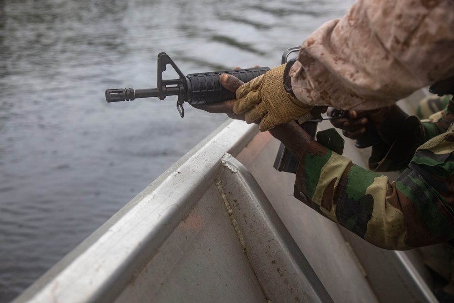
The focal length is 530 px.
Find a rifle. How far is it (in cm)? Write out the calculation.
Position in the image: (220, 94)
Edges: (106, 90), (372, 143)
Apparent size = sqrt((372 - 106)^2 + (143 - 90)^2) = 271 px
Real size ≈ 56.4 cm
Depth = focal length * real size / apparent size = 530 * 56.4 / 271 = 110.3 cm
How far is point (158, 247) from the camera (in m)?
0.847
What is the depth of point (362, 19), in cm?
81.1
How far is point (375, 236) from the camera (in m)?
0.977
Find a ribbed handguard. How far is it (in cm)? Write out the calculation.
Position in the image: (213, 87)
Edges: (188, 93), (268, 69)
Apparent size = sqrt((268 - 188)^2 + (93 - 69)^2) = 84 px
Real size ≈ 17.5 cm
Depth = focal length * real size / apparent size = 530 * 17.5 / 84 = 110.4 cm
